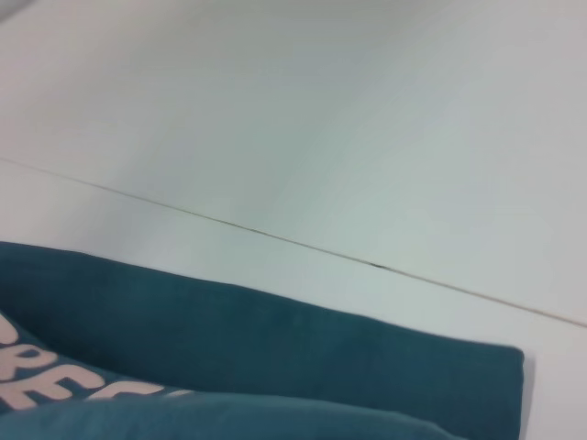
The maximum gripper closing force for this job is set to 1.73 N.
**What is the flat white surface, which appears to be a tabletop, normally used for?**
It is normally used for supporting objects placed upon it.

**Need depth of the point @ 275,366 from the camera. No need to be exact.**
Measured from the camera, the point @ 275,366 is 38 cm away.

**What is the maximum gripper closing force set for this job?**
1.73 N

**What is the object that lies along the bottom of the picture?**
A piece of folded fabric

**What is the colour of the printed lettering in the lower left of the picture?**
Pale pink

